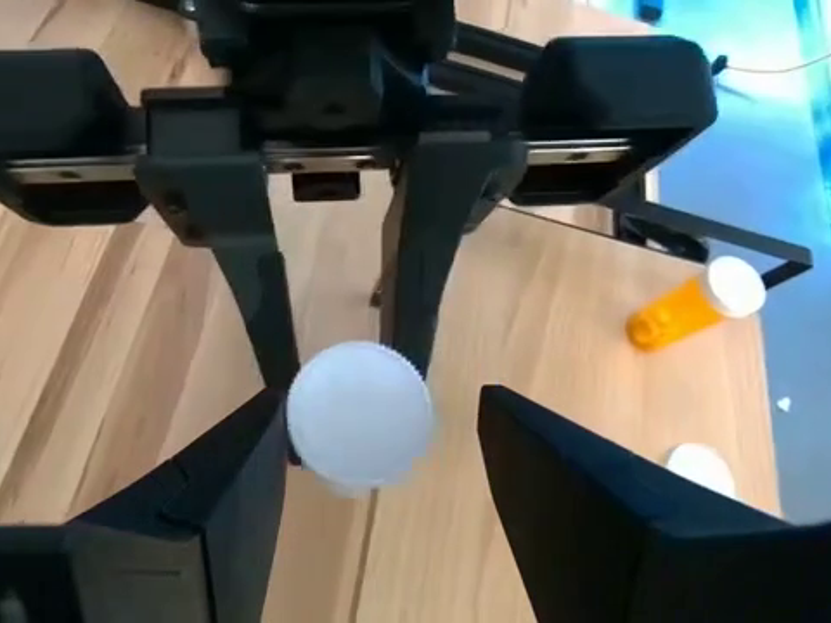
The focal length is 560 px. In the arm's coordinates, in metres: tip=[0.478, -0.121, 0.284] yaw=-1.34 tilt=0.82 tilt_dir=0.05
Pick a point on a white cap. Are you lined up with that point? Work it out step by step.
White cap: at (357, 412)
Where the gripper would land, going straight down: (394, 408)
Gap right in the image ≈ -0.008 m
Gap up in the image ≈ -0.003 m
Image right, in the arm's axes = (cos(yaw), sin(yaw)) = (cos(-1.34), sin(-1.34)) = (0.229, -0.973)
Image up, in the arm's axes = (-sin(yaw), cos(yaw)) = (0.973, 0.229)
Move = gap right × image right + gap up × image up = -0.008 × (0.229, -0.973) + (-0.003) × (0.973, 0.229) = (-0.005, 0.007) m
New position = tip + move = (0.478, -0.121) + (-0.005, 0.007) = (0.473, -0.114) m
Distance to move = √((-0.005)² + 0.007²) = 0.009 m
Lined up (within 0.02 m)? 0.009 < 0.02, so yes
